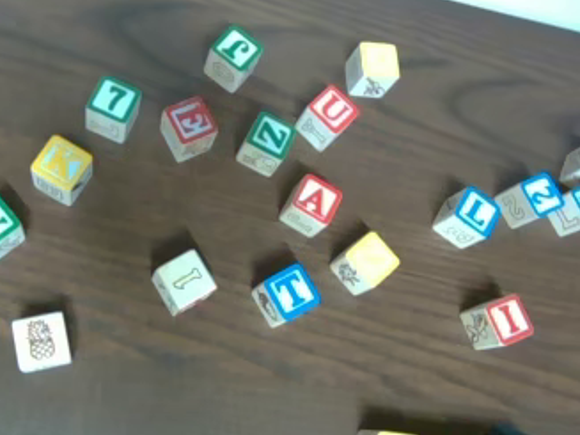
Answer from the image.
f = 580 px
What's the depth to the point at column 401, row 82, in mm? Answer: 509 mm
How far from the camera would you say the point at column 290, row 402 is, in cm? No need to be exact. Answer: 39 cm
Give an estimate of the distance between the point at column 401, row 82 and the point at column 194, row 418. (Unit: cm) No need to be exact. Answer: 32 cm
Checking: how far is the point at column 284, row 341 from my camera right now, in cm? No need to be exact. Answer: 40 cm
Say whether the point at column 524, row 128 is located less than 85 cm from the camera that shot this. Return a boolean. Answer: True
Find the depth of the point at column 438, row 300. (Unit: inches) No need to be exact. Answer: 18 in
